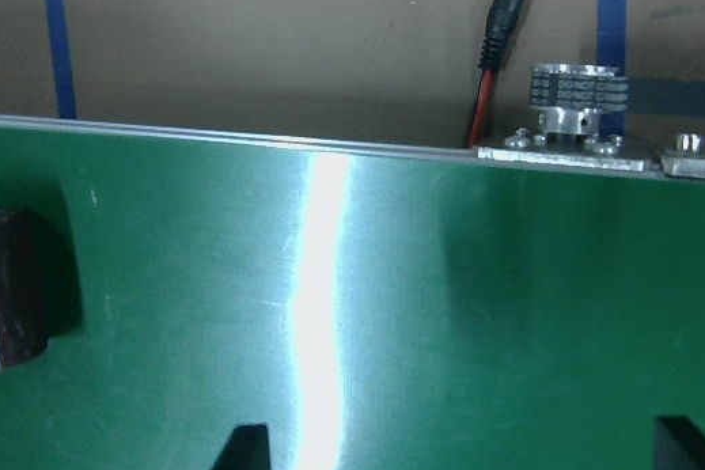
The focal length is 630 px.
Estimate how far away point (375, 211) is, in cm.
19.1
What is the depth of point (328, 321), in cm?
20.2
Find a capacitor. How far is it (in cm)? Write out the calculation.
Location: (10, 322)
Endpoints: (10, 209), (10, 366)
Apparent size = 366 - 209 = 157 px
Physical size ≈ 5.4 cm
Depth = focal length × physical size / apparent size = 630 × 5.4 / 157 = 21.7 cm
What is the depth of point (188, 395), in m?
0.221
